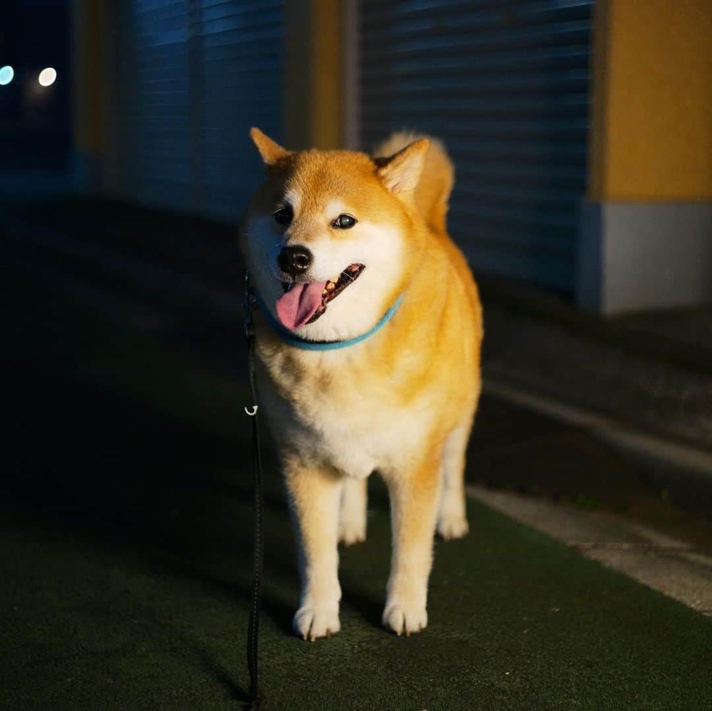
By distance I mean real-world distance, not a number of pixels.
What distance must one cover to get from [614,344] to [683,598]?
285 centimetres

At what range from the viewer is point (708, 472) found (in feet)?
15.2

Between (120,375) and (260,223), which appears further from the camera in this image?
(120,375)

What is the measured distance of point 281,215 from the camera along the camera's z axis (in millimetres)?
3139

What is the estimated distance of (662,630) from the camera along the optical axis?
132 inches

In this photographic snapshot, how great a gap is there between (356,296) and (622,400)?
111 inches

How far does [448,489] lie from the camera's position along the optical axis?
4.09 m

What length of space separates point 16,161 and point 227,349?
62.0 feet

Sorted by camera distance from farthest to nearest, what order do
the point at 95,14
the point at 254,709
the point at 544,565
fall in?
the point at 95,14
the point at 544,565
the point at 254,709

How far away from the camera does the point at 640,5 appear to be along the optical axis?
675cm

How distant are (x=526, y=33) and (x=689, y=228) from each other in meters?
2.05

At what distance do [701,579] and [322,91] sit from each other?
7710 millimetres

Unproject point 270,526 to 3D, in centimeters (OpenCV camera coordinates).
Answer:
(-33, 66, 428)

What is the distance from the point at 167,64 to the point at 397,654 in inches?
508

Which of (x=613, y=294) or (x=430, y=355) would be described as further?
(x=613, y=294)

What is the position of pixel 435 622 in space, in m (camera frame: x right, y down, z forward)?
(0.25, 0.83, 3.44)

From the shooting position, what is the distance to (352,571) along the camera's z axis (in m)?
3.85

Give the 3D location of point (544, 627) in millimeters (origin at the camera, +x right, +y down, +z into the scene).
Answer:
(575, 831, 3387)

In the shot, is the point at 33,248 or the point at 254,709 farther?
the point at 33,248

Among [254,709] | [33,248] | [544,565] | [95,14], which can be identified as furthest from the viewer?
[95,14]

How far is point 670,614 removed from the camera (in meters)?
3.46

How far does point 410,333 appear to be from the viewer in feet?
10.8

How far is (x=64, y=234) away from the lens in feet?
41.8
